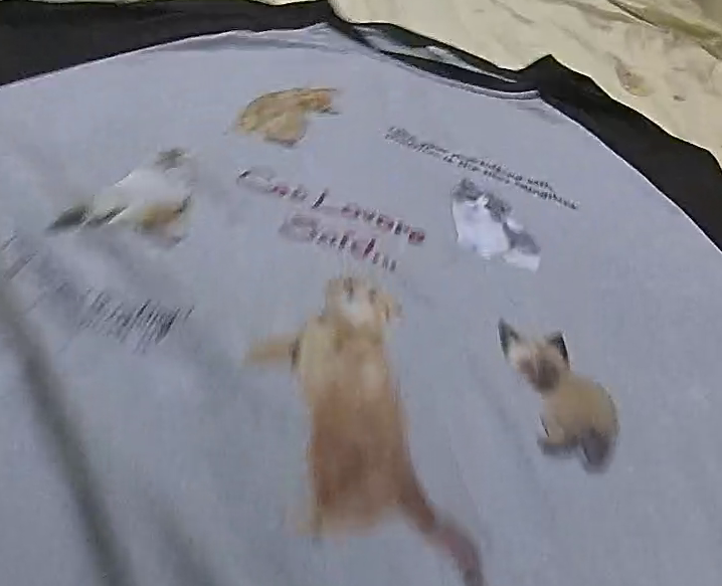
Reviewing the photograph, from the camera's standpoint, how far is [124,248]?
22.6 centimetres

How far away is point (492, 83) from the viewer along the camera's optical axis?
1.388 ft

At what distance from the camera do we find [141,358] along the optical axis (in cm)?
19.2

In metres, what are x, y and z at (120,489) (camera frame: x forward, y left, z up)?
(0.160, 0.068, -0.054)

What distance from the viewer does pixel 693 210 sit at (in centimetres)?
37.2

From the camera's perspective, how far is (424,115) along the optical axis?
364 mm

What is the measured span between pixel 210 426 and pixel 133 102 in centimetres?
21.5

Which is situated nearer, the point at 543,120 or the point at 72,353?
the point at 72,353

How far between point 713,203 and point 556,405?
270mm

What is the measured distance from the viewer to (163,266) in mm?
222

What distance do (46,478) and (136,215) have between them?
0.122 metres

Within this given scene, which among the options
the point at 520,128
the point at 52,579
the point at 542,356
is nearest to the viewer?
the point at 52,579

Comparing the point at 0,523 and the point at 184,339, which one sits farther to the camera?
the point at 184,339

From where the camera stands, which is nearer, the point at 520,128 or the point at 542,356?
the point at 542,356

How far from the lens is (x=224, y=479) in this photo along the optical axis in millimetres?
170

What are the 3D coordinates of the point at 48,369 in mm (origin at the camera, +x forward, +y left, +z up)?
(182, 100, -21)

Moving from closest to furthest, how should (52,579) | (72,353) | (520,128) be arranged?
(52,579), (72,353), (520,128)

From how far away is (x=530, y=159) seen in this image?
35.5 centimetres

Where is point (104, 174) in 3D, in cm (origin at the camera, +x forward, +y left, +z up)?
(26.1, 11.1, 5.9)

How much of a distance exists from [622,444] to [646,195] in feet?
0.667

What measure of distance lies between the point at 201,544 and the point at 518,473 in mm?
108

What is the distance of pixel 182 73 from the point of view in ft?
1.144

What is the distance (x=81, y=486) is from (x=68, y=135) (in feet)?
0.651
